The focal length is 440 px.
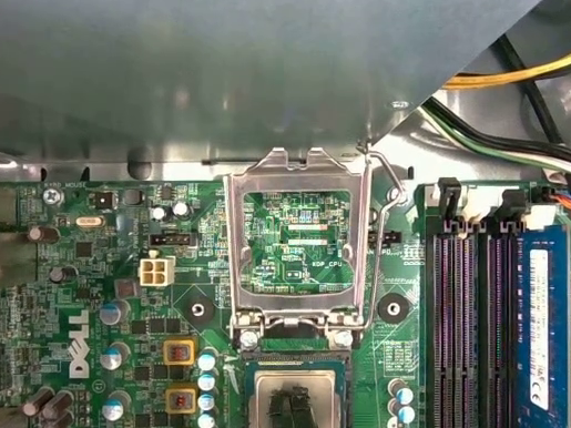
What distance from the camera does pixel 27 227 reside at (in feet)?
0.539

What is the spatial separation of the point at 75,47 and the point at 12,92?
0.105 ft

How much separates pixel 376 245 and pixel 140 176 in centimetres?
9.8

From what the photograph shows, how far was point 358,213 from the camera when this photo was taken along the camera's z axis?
148mm

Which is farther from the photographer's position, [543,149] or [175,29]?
[543,149]

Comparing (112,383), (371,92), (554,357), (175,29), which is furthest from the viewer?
(112,383)

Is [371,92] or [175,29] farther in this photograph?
[371,92]

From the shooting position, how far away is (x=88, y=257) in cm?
16.6

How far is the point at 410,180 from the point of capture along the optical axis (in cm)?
18.2

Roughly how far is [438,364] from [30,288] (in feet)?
0.523

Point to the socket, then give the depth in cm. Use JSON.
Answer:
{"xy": [294, 359], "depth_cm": 16.3}

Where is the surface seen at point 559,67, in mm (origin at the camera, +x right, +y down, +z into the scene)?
(81, -43, 135)

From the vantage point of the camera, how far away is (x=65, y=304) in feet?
0.539

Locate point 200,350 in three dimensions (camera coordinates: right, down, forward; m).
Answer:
(-0.033, 0.053, 0.165)

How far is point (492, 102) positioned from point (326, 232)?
9.0cm

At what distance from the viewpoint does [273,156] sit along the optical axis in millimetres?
140

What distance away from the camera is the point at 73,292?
0.165m

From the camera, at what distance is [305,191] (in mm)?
150
